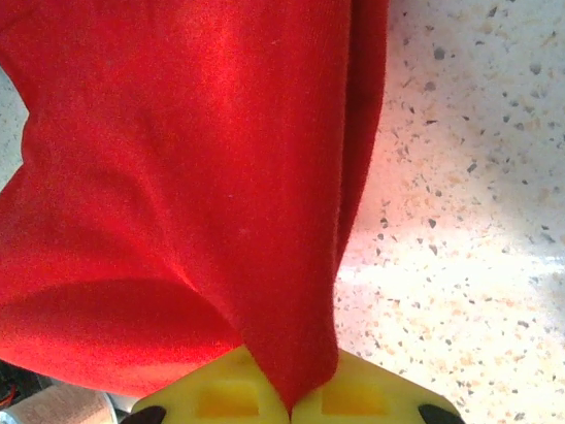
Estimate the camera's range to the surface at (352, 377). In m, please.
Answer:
0.072
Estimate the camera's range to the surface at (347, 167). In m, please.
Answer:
0.136
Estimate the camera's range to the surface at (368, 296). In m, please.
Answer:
0.169
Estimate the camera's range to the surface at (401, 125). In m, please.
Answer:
0.141
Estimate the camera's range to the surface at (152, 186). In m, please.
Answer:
0.184
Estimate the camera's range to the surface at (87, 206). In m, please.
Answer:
0.208
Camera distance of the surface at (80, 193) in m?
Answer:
0.211
